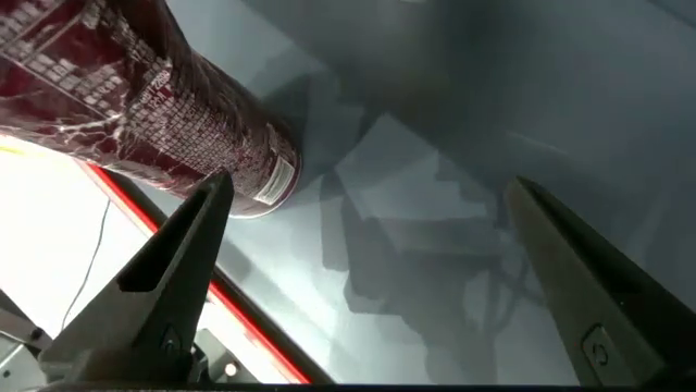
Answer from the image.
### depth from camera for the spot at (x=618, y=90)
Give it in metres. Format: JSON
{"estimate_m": 0.226}

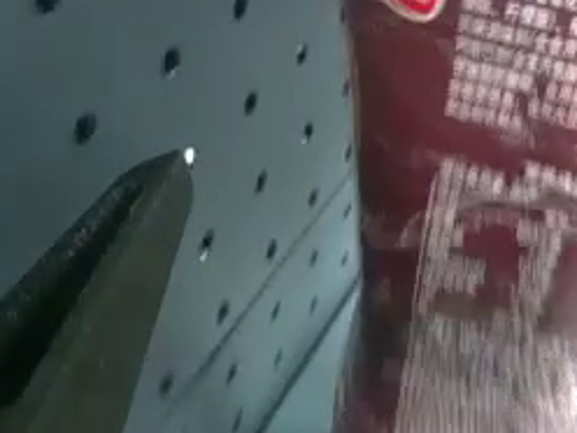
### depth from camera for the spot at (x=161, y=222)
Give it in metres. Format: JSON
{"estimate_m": 0.117}

